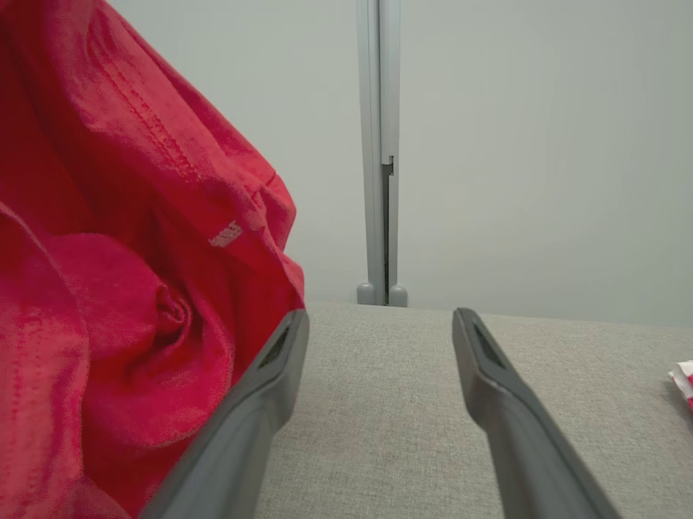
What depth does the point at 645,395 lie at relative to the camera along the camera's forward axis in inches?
10.28

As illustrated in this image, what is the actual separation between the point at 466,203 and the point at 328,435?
0.52m

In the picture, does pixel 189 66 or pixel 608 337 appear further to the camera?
pixel 189 66

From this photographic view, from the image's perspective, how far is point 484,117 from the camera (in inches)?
23.08

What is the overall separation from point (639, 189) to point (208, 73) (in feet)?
2.60

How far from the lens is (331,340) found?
1.164 ft

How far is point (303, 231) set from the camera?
0.76m

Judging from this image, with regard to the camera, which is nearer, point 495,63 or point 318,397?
point 318,397

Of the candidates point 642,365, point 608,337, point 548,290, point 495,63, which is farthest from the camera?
point 548,290

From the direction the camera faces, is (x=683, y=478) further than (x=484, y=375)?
Yes

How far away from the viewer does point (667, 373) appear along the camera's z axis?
0.29 meters

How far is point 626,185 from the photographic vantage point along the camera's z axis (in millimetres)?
569

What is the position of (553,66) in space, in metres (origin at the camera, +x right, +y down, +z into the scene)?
(0.323, -0.304, 0.533)

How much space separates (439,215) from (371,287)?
0.22 metres

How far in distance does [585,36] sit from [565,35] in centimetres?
2.9

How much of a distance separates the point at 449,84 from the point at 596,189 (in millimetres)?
311

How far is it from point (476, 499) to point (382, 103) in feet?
1.94

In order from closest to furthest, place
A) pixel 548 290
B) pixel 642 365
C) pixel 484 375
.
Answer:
pixel 484 375
pixel 642 365
pixel 548 290

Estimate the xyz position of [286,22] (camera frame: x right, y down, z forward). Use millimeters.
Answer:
(-103, -402, 608)

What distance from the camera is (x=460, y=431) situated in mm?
237

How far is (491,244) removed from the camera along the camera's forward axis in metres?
0.67

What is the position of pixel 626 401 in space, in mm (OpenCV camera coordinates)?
(216, 110, 257)

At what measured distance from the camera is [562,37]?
1.688 ft
